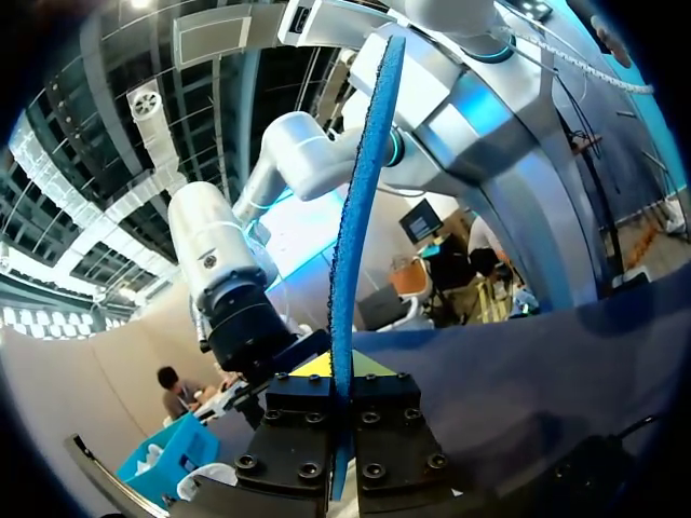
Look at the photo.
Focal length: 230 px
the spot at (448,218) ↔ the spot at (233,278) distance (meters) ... 2.8
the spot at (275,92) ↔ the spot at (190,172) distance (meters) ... 2.5
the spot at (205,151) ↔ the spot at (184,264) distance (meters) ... 5.2
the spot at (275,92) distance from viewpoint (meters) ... 3.4
